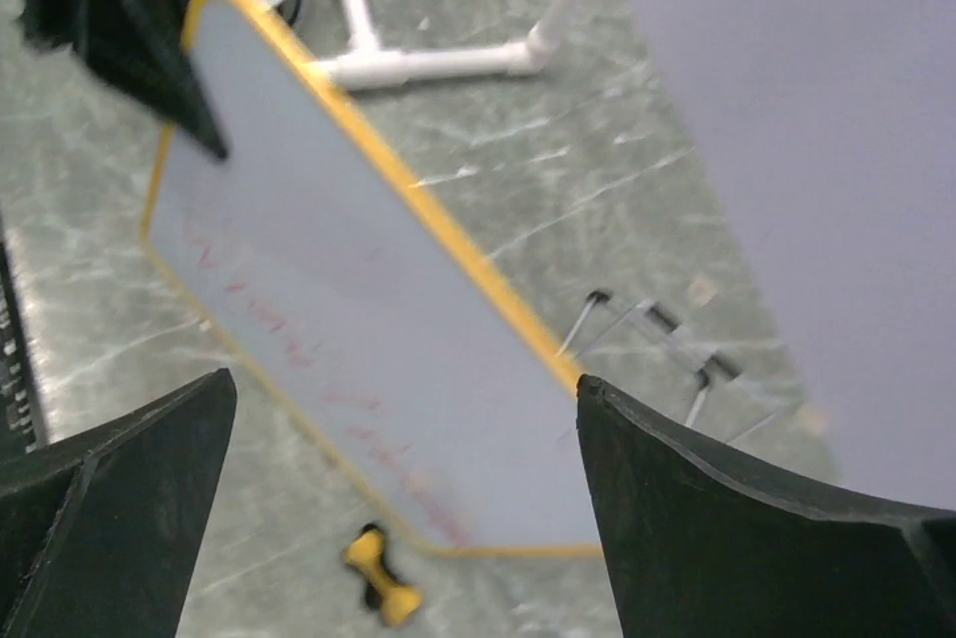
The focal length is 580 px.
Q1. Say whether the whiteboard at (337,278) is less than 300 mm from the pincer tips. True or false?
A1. true

